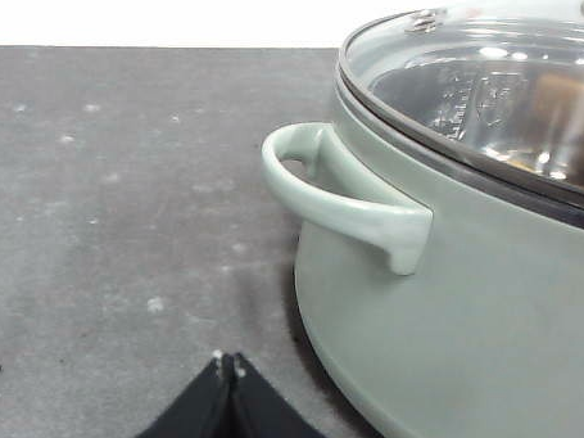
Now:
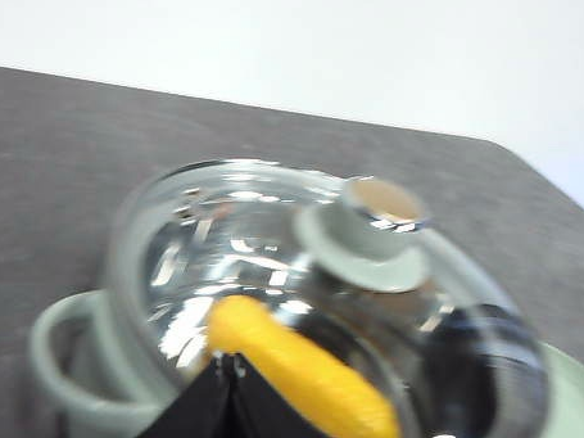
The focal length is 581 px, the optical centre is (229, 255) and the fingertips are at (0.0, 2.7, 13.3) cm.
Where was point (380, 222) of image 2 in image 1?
out of view
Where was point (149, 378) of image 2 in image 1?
[413, 179]
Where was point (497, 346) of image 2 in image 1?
out of view
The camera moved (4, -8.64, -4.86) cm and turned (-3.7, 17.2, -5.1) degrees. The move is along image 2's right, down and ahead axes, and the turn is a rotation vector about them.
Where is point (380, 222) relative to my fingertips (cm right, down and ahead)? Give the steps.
Match in image 1: out of view, so can't triangulate
Depth ≈ 27.0 cm
Right of the camera = (x - centre x) × depth / focal length = (380 - 229) × 27.0 / 581 = 7.0 cm
Down from the camera = (y - centre y) × depth / focal length = (222 - 255) × 27.0 / 581 = -1.5 cm
From the fingertips = (right, down, depth) - fingertips = (7.0, -1.5, 27.0) - (0.0, 2.7, 13.3) = (7.0, -4.2, 13.7) cm
Between the fingers? no
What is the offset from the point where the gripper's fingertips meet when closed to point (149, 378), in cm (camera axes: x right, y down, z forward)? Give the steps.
Match in image 1: (413, 179)
Lens distortion: small
With the camera's turn undone = (413, 179) rotated by (3.7, -17.2, 5.1) degrees = (241, 153)
Shift in y = 153 - 378 = -225 px
Pixels from centre = 153 - 255 = -102 px
Depth = (focal length × move down - pixels from centre × move ahead) / shift = (581 × (-8.64) - (-102) × (-4.86)) / (-225) = (-5019.84 - 495.72) / (-225) = -5515.56 / (-225) = 24.5 cm
Right of the camera = (x - centre x) × depth / focal length = (149 - 229) × 24.5 / 581 = -3.4 cm
Down from the camera = (y - centre y) × depth / focal length = (378 - 255) × 24.5 / 581 = 5.2 cm
From the fingertips = (right, down, depth) - fingertips = (-3.4, 5.2, 24.5) - (0.0, 2.7, 13.3) = (-3.4, 2.5, 11.2) cm
Between the fingers? no
